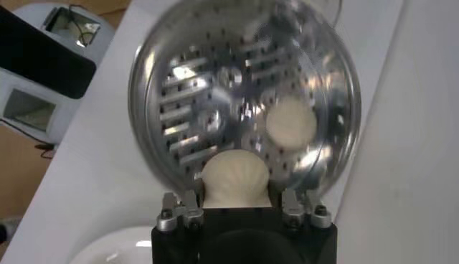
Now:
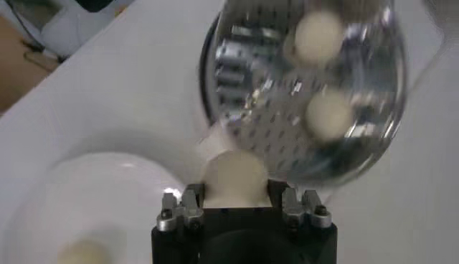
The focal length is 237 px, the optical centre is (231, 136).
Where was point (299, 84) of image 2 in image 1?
[251, 103]
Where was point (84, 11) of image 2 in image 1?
[72, 100]
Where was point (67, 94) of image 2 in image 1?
[60, 194]
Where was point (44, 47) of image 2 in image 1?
[53, 144]
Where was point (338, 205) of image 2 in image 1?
[361, 192]
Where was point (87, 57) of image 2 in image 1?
[65, 155]
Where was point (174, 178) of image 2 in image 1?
hidden
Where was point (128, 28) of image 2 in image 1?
[89, 114]
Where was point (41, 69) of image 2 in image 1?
hidden
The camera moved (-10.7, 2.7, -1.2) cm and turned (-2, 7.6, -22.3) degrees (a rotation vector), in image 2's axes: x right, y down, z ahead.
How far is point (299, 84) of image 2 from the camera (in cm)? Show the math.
Same point in image 1: (251, 103)
Lens distortion: small
Without the rotation = (251, 103) rotated by (2, -7.6, 22.3) degrees = (233, 99)
Disparity in x = 233 - 299 = -66 px
Pixels from centre = 233 - 231 = 2 px
Depth = (focal length × move right - pixels from centre × move ahead) / disparity = (237 × (-10.7) - 2 × (-1.2)) / (-66) = (-2535.9 - (-2.4)) / (-66) = -2533.5 / (-66) = 38.4 cm
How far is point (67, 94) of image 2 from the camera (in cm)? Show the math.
Same point in image 1: (60, 194)
Lens distortion: small
Without the rotation = (60, 194) rotated by (2, -7.6, 22.3) degrees = (-1, 108)
Disparity in x = -1 - 67 = -68 px
Pixels from centre = -1 - 231 = -232 px
Depth = (focal length × move right - pixels from centre × move ahead) / disparity = (237 × (-10.7) - (-232) × (-1.2)) / (-68) = (-2535.9 - 278.4) / (-68) = -2814.3 / (-68) = 41.4 cm
